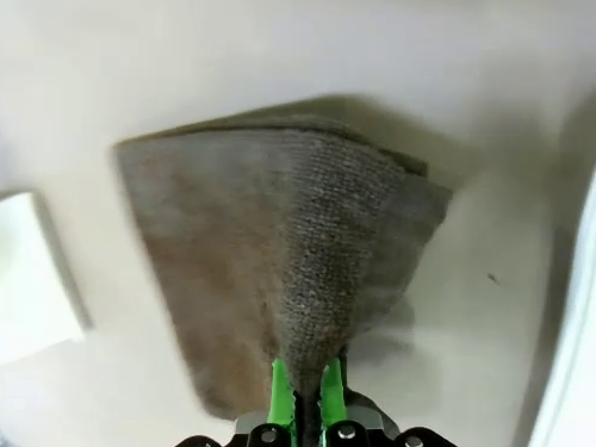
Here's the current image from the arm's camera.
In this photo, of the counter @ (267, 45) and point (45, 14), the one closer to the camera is the counter @ (267, 45).
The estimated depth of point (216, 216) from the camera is 184 millimetres.
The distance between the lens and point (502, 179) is 145 millimetres.
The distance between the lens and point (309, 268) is 141 millimetres.
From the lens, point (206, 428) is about 279 millimetres away.
